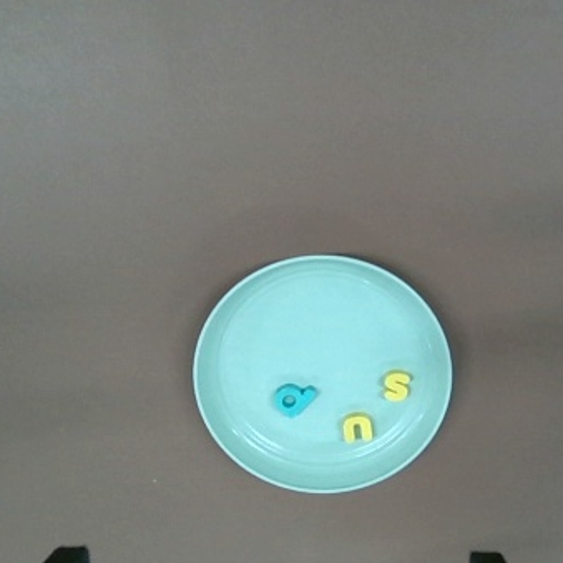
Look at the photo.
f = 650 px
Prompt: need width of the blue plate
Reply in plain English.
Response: Something like 19.7 centimetres.

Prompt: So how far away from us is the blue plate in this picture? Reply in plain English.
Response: Approximately 50.9 centimetres.

